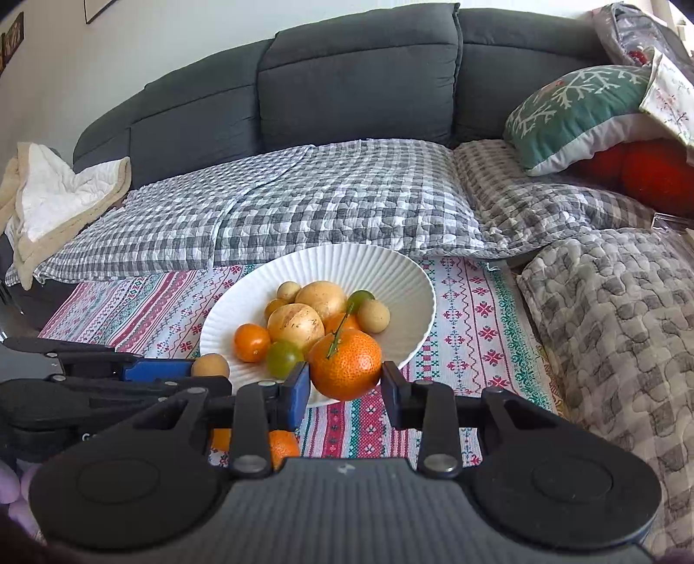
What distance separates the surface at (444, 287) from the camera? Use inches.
I'd say 13.0 inches.
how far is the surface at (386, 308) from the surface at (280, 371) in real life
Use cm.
approx 9.9 centimeters
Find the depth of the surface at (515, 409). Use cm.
It's 7.7 centimeters away.
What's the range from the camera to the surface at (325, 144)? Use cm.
Somewhere near 80.6 centimeters.
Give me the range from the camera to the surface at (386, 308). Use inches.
Approximately 10.5 inches.
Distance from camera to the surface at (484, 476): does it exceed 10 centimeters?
no
